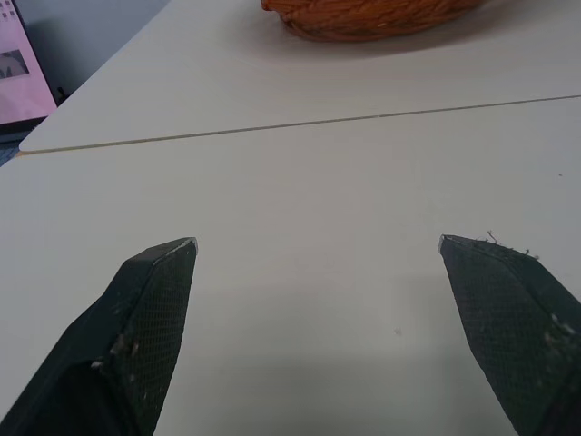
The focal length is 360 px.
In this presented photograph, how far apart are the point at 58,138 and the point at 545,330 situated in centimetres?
32.2

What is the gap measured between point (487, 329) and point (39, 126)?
35.3 centimetres

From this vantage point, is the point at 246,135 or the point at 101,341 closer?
the point at 101,341

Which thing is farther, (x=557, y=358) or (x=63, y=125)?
(x=63, y=125)

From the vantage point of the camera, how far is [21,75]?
815 mm

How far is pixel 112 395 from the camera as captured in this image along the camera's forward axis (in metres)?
0.06

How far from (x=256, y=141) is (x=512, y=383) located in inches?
7.49

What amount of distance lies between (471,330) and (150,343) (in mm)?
73

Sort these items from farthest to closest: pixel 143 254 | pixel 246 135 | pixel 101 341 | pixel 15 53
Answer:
pixel 15 53 → pixel 246 135 → pixel 143 254 → pixel 101 341

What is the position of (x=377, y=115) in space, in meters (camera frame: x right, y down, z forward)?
(0.055, -0.066, 0.231)

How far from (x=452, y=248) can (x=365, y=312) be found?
36 millimetres

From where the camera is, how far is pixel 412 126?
21.5 cm

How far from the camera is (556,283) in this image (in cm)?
6.8

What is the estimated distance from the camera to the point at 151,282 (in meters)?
0.07

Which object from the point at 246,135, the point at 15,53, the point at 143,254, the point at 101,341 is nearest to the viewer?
the point at 101,341

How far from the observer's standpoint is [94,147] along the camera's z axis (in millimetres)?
255

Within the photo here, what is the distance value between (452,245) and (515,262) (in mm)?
22

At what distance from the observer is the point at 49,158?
25.3cm

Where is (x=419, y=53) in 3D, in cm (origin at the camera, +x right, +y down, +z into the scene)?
(10.3, -13.3, 28.5)

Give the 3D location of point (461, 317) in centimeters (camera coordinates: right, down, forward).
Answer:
(4.4, 2.6, 9.2)

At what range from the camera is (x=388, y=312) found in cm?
11.5

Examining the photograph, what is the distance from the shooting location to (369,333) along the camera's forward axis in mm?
108

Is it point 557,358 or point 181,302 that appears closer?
point 557,358
